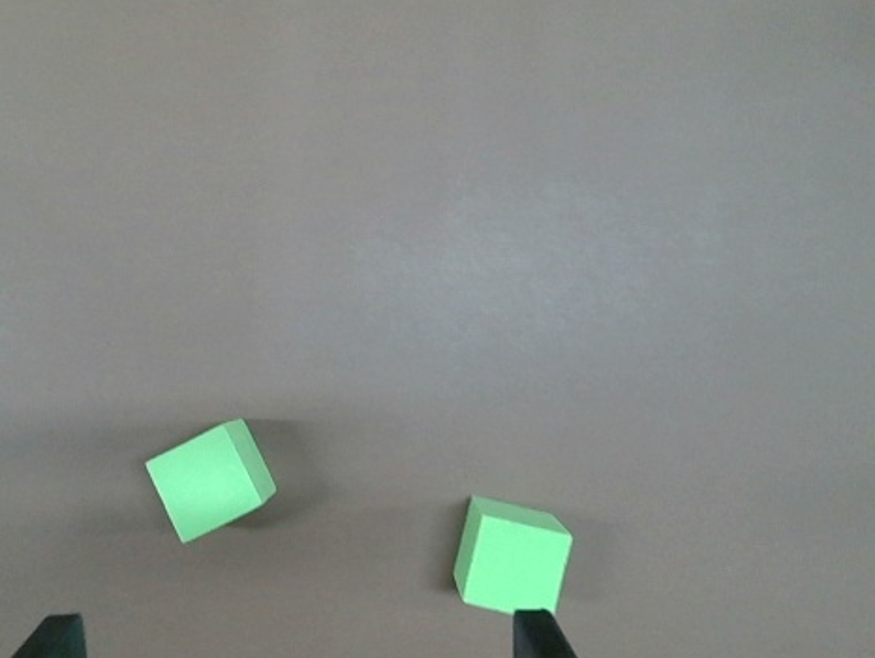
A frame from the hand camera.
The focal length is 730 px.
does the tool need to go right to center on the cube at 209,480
no
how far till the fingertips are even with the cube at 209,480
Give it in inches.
11.9
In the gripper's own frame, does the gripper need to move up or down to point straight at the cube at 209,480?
down
